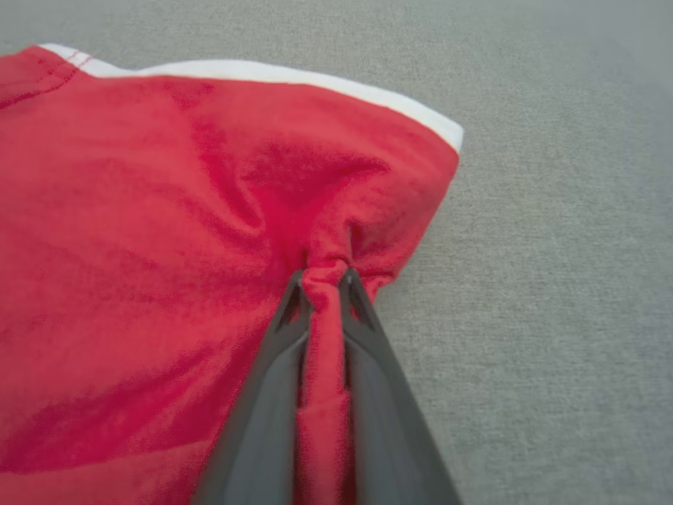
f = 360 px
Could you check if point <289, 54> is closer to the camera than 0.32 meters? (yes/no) yes
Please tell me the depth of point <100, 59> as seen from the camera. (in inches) ~7.2 inches
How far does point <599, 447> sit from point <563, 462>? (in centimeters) ~1.5 centimeters
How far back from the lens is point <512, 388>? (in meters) ~0.130 meters
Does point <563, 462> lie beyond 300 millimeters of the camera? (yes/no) no
